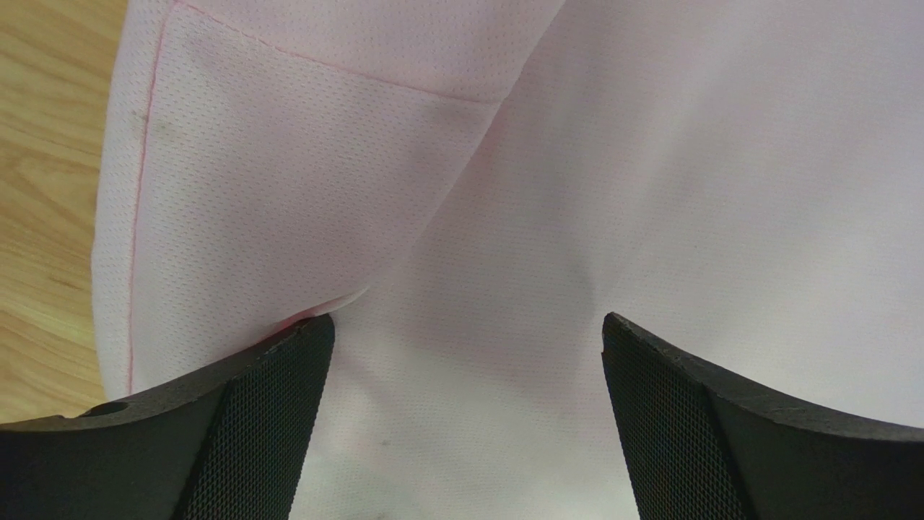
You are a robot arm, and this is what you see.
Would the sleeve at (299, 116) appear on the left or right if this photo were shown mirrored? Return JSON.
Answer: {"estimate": "right"}
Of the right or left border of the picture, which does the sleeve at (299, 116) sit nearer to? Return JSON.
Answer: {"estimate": "left"}
